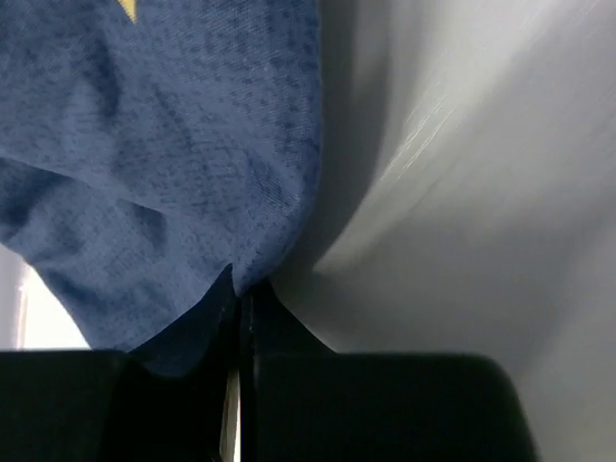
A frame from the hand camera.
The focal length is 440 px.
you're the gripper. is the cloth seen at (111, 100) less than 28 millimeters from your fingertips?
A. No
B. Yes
A
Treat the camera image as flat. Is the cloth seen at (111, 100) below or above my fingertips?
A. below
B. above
B
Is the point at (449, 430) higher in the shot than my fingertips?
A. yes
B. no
B
